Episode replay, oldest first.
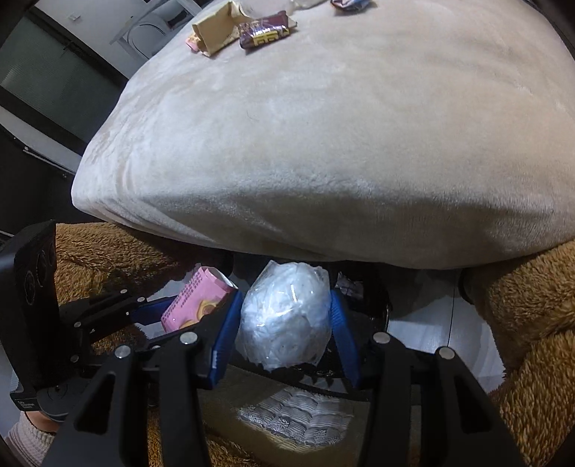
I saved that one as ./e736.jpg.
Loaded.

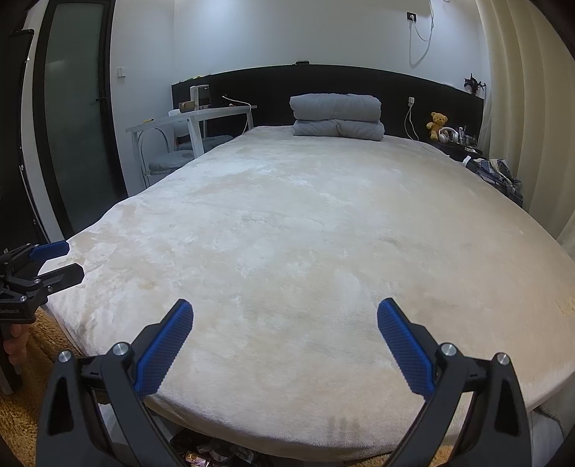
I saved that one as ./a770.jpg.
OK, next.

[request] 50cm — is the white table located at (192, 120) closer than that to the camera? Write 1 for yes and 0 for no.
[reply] 0
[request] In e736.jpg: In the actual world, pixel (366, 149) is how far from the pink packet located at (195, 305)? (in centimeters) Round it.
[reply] That's roughly 15cm.
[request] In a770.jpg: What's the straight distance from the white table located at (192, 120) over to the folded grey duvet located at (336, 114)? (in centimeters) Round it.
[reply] Best guess: 89cm.
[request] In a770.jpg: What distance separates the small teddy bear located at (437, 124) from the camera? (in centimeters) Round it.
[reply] I'd say 147cm.
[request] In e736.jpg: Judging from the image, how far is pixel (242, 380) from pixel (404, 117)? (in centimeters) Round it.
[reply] Roughly 48cm in a straight line.
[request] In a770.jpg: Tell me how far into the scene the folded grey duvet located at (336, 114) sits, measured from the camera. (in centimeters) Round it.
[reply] I'd say 132cm.
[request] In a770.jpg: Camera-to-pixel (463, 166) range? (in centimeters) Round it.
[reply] I'd say 102cm.
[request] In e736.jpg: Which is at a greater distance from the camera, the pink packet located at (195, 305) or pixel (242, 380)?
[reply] Pixel (242, 380), it's more distant.
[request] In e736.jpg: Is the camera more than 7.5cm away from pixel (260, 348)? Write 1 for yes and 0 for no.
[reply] 1
